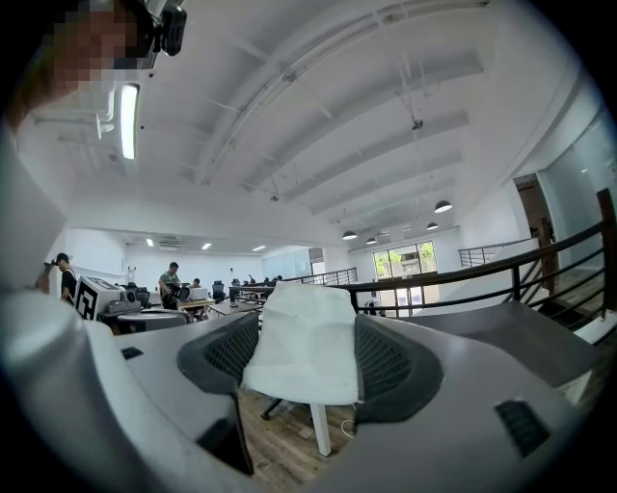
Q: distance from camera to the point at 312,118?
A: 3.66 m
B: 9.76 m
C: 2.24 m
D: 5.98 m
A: C: 2.24 m
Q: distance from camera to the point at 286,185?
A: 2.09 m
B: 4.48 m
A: B: 4.48 m
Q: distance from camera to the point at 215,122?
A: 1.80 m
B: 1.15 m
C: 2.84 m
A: A: 1.80 m
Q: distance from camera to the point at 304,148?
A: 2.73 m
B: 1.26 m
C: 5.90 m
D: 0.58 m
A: A: 2.73 m
